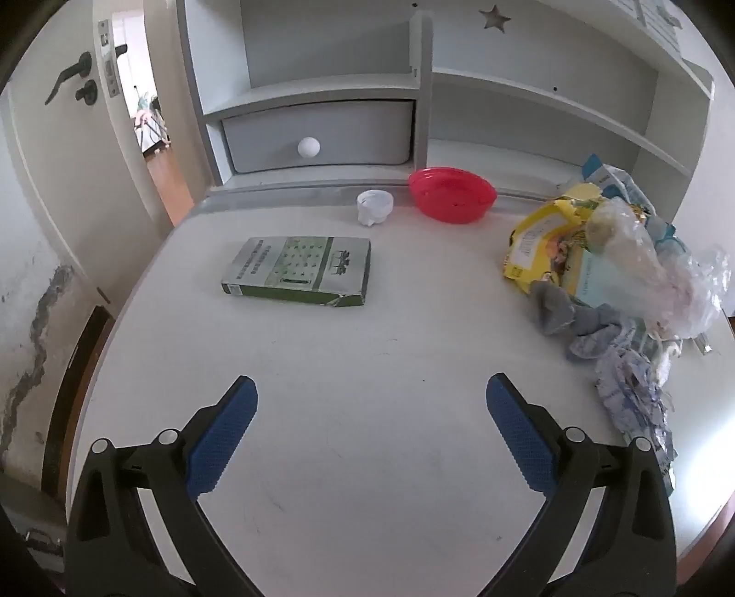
How big is the depth gap between the spot at column 301, row 209 and the green box at column 297, row 270 in inches? Roughly is fine. Leave out the unit.
2
From the camera, how far is the spot at column 212, row 251 in inches? Roughly is fine. Leave out the unit.
9
What's the camera's distance to the spot at column 215, row 380 in inches? Roughly is fine. Leave out the unit.
6
How much further away from here is the spot at column 535, row 155 than the spot at column 466, row 247 in inches? Roughly is fine. Leave out the unit.
6
How far is the spot at column 426, row 306 from where the picture was taken in inches? Roughly is fine. Leave out the unit.
8
How far back from the lens is the spot at column 476, row 442 in inches? Roughly is fine. Leave out the unit.
5
Any idea how far the spot at column 212, row 251 is from the green box at column 297, row 270 in inches? Roughly is fine. Leave out the unit.
4
